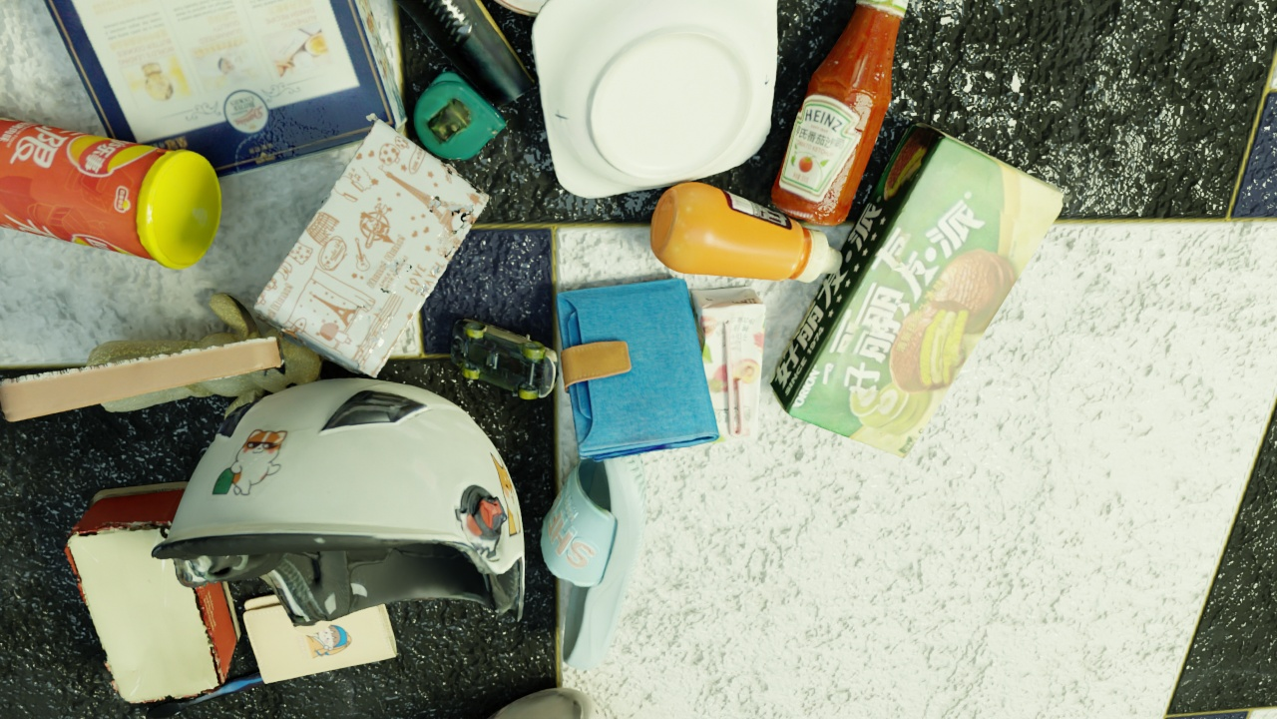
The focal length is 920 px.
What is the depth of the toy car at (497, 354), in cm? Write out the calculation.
Edge pixels: (451, 341), (555, 379)
Real size ~ 8.3 cm
Apparent size = sqrt((555 - 451)**2 + (379 - 341)**2) = 111 px
Depth = focal length * real size / apparent size = 920 * 8.3 / 111 = 68.8 cm
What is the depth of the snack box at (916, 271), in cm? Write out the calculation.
Edge pixels: (992, 157), (834, 431)
Real size ~ 24.6 cm
Apparent size = sqrt((992 - 834)**2 + (431 - 157)**2) = 316 px
Depth = focal length * real size / apparent size = 920 * 24.6 / 316 = 71.6 cm
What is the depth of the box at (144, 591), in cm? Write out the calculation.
Edge pixels: (116, 489), (193, 697)
Real size ~ 17.6 cm
Apparent size = sqrt((193 - 116)**2 + (697 - 489)**2) = 222 px
Depth = focal length * real size / apparent size = 920 * 17.6 / 222 = 72.9 cm
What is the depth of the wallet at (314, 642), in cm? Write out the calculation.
Edge pixels: (249, 643), (389, 615)
Real size ~ 12.3 cm
Apparent size = sqrt((389 - 249)**2 + (643 - 615)**2) = 143 px
Depth = focal length * real size / apparent size = 920 * 12.3 / 143 = 79.1 cm
